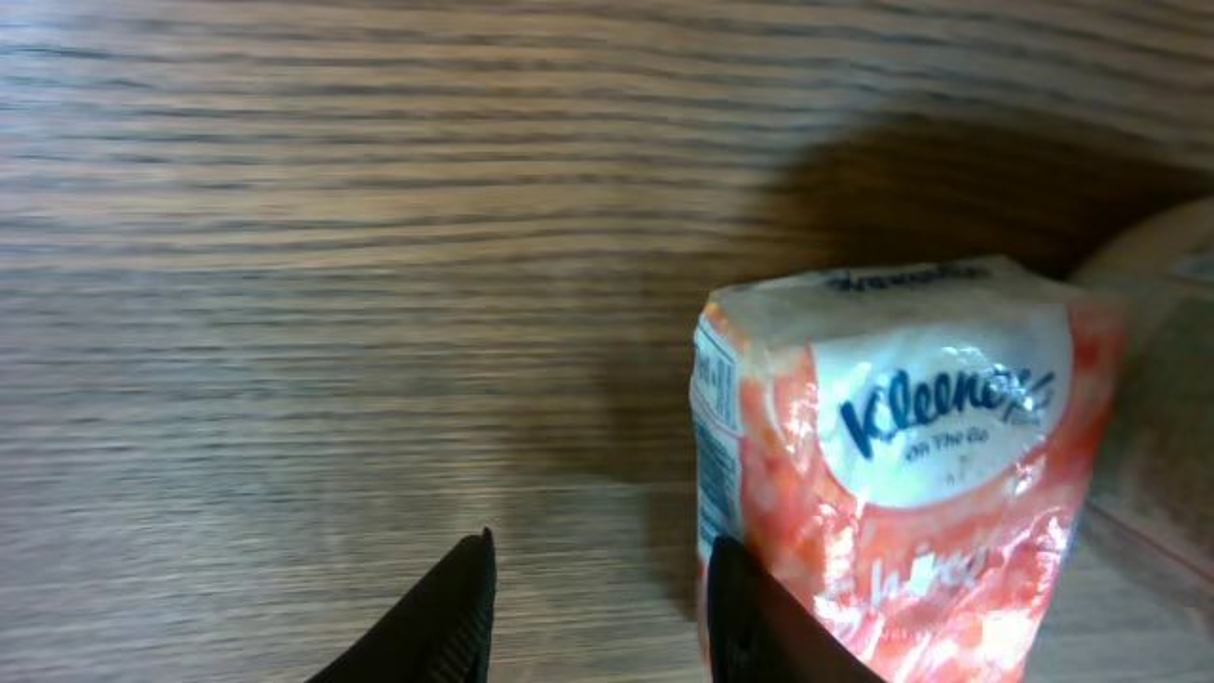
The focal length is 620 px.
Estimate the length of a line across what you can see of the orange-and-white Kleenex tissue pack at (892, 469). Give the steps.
Physical size ≈ 5.6 cm
Edges: (698, 469), (1089, 469)
Size in the image = 1089 − 698 = 391 px
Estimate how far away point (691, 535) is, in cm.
11.4
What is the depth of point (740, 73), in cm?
8.4
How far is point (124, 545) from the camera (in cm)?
9.3
